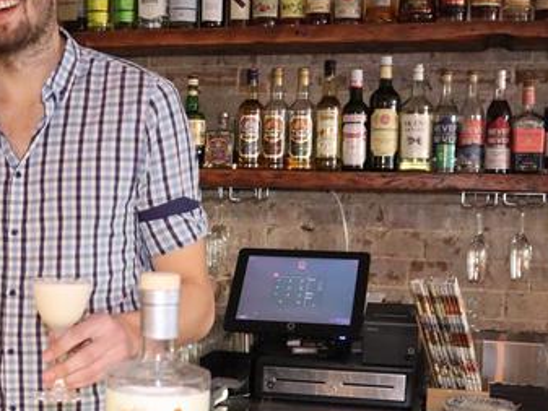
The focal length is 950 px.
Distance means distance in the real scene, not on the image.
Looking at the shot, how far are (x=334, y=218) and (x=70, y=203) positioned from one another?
159cm

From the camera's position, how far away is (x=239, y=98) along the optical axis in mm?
3229

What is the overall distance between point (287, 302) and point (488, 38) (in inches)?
36.9

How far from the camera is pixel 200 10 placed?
293 cm

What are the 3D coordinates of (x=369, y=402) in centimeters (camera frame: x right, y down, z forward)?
(26, 53, 256)

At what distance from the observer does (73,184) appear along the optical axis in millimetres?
1659

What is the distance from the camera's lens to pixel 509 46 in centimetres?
281

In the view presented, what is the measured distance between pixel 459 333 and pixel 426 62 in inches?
37.3

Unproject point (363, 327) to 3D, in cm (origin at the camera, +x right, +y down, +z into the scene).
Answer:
(24, 33, 255)

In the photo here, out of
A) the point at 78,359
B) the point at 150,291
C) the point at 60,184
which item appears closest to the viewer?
the point at 150,291

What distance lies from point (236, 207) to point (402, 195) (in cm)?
58

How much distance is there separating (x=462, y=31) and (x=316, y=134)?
0.55 m

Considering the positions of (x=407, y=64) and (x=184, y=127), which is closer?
(x=184, y=127)

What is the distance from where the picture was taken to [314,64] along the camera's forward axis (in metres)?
3.12

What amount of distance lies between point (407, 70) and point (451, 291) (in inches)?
33.9

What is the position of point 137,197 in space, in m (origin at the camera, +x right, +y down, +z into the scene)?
(-0.24, -0.01, 1.67)

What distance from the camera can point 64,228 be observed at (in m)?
1.65

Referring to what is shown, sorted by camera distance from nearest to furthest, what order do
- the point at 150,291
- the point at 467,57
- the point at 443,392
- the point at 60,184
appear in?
the point at 150,291 → the point at 60,184 → the point at 443,392 → the point at 467,57

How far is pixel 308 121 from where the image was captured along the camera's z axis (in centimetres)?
287

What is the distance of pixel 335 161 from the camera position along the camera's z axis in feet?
9.37

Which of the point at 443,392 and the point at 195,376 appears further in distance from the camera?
the point at 443,392

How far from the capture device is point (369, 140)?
2.81 meters
